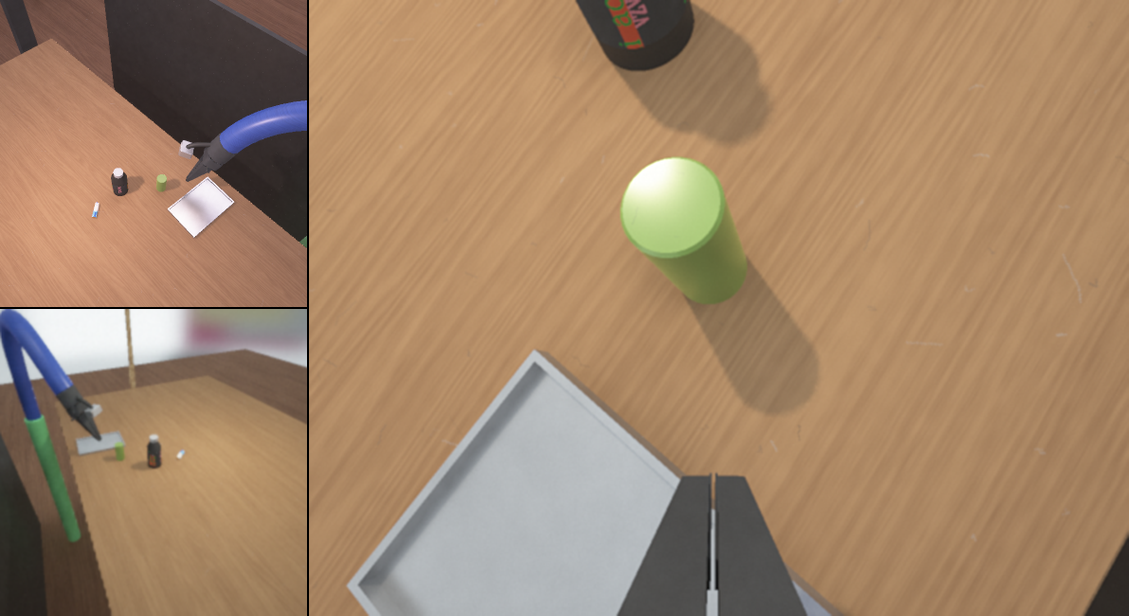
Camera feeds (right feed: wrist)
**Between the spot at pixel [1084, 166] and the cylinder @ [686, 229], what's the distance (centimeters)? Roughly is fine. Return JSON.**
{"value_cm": 17}

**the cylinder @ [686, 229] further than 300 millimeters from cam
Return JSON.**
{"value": false}

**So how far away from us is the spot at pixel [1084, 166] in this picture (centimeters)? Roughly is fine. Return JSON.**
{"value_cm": 18}

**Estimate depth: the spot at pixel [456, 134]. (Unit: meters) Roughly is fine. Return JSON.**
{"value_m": 0.24}

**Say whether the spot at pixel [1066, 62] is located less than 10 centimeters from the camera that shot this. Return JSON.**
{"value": false}

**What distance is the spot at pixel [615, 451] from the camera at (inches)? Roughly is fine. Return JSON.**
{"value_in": 7}

